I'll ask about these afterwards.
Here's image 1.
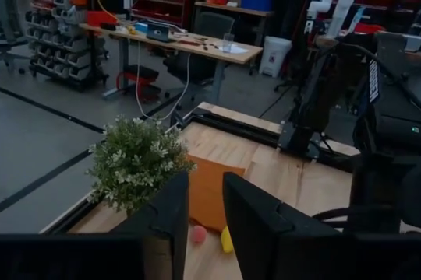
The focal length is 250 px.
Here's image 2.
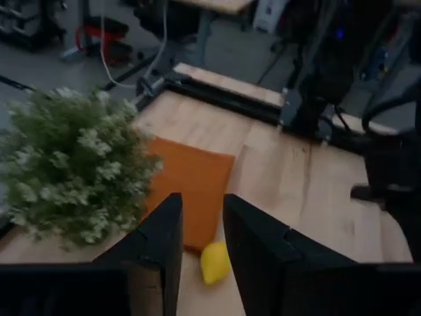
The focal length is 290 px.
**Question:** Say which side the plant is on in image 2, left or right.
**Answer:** Left

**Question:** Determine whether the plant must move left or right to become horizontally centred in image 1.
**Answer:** Right

